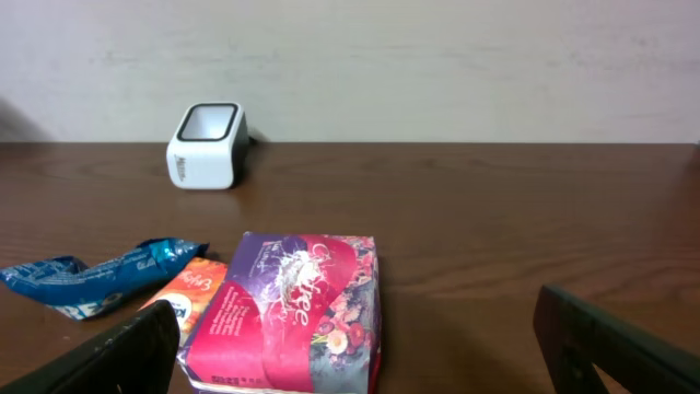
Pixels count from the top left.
Question: Put a dot at the midpoint of the red-and-purple snack packet seen at 286,335 and the blue wrapper: is the red-and-purple snack packet seen at 286,335 to the dot's right or left?
Answer: Right.

Question: If the robot clears objects from right to left in the image, which does it pick first, the red-and-purple snack packet seen at 286,335 or the blue wrapper?
Answer: The red-and-purple snack packet.

